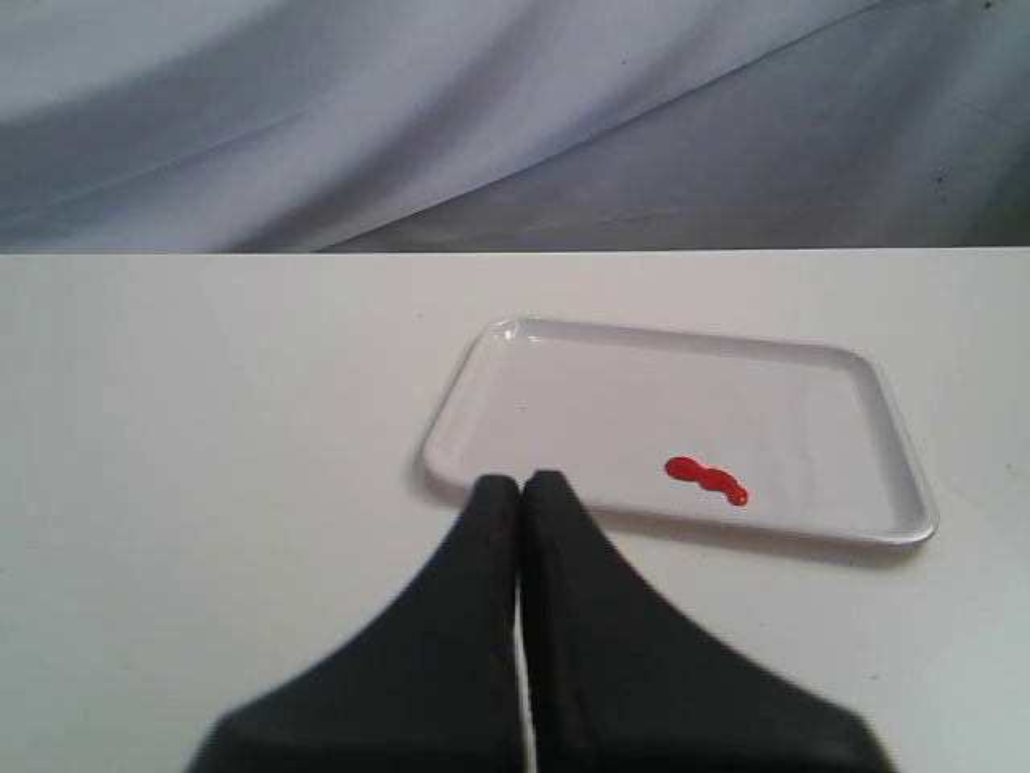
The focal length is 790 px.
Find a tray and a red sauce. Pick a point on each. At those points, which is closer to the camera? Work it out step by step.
Tray: at (837, 403), depth: about 49.1 cm
Red sauce: at (707, 479), depth: about 43.0 cm
Comparison: 43.0 < 49.1
Answer: red sauce
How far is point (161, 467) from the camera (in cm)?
44.9
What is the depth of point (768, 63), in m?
1.09
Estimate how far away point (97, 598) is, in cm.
36.7
